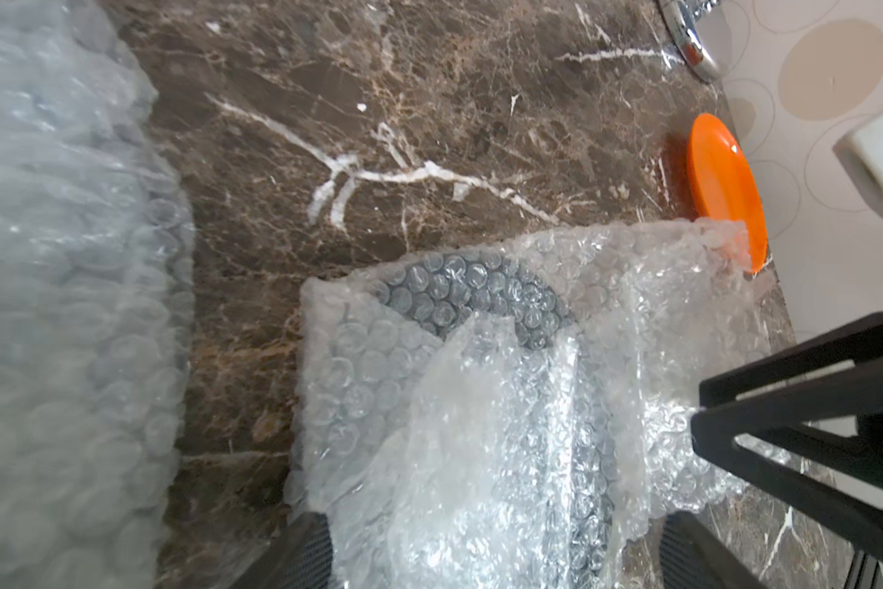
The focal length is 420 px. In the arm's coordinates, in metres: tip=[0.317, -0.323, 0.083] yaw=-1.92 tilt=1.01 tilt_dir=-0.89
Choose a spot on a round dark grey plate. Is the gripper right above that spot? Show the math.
Round dark grey plate: pixel (468, 294)
Where the gripper would land: (397, 515)
Error right in the picture ≈ 0.020 m
Error up in the picture ≈ 0.070 m
Picture right, in the arm's axes = (cos(yaw), sin(yaw)) = (cos(-1.92), sin(-1.92)) = (-0.342, -0.940)
Picture up, in the arm's axes = (-sin(yaw), cos(yaw)) = (0.940, -0.342)
Move = error right × picture right + error up × picture up = 0.020 × (-0.342, -0.940) + 0.070 × (0.940, -0.342) = (0.059, -0.043) m
Goal = tip + move = (0.317, -0.323) + (0.059, -0.043) = (0.376, -0.366) m
Length of the move = √(0.059² + (-0.043)²) = 0.073 m
Lined up (within 0.02 m)? 0.073 ≥ 0.02, so no
